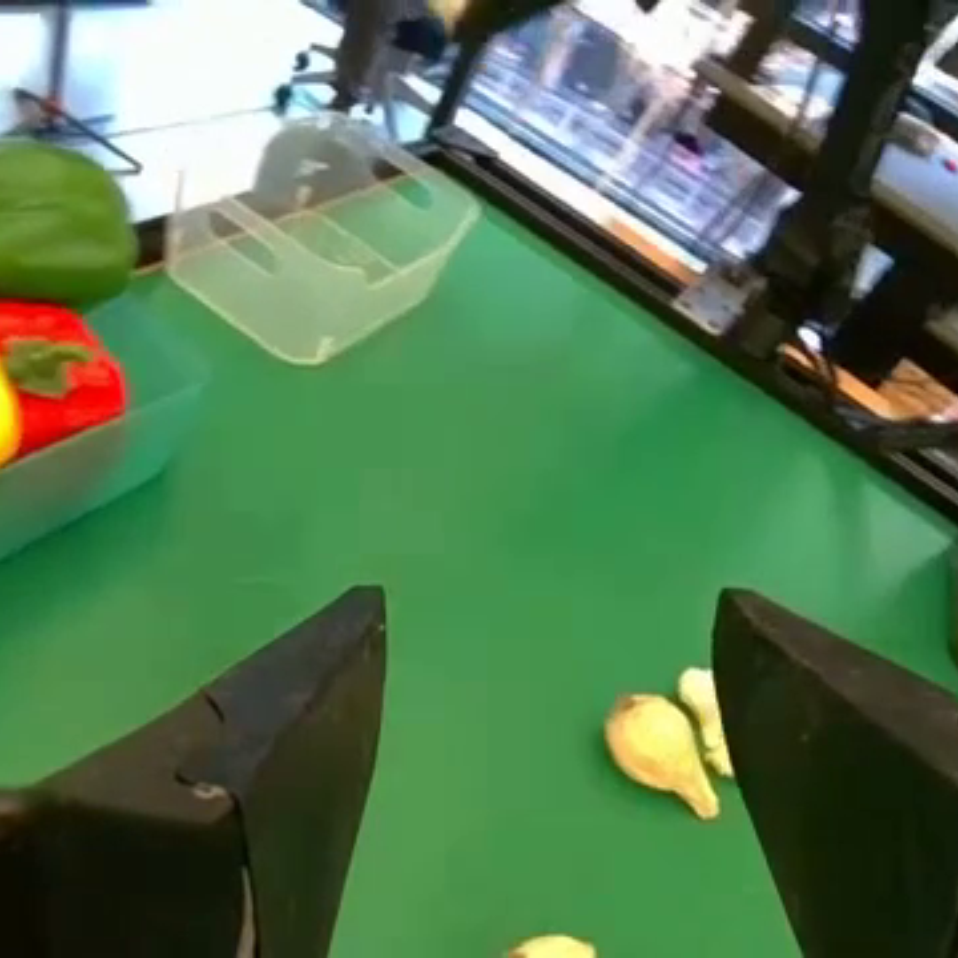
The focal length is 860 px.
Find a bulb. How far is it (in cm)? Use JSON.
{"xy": [647, 730], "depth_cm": 41.6}
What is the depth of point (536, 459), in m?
0.583
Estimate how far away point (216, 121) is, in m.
2.633
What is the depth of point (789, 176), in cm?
106.7
